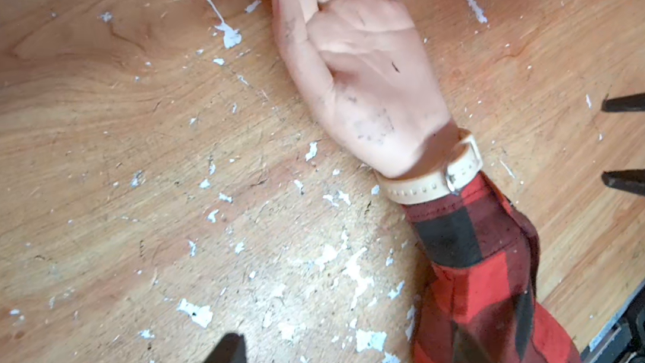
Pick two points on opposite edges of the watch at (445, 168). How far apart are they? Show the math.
Actual size: about 5.8 cm
Edges: (391, 199), (479, 150)
Apparent size = sqrt((479 - 391)^2 + (199 - 150)^2) = 101 px
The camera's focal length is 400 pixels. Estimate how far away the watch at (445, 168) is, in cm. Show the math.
Depth = focal length * actual size / apparent size = 400 * 5.8 / 101 = 23.0 cm
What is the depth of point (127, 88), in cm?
19.7
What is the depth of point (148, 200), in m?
0.203
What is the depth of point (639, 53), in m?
0.373
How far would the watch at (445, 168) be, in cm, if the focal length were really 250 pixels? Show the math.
Depth = focal length * actual size / apparent size = 250 * 5.8 / 101 = 14.4 cm
